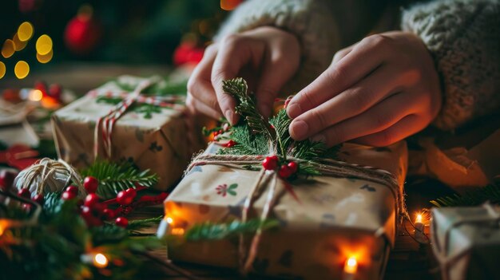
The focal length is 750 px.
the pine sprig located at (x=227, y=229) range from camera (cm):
59.3
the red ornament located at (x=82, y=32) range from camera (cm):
131.7
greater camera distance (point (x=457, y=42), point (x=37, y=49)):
point (x=37, y=49)
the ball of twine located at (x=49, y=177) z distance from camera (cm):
69.9
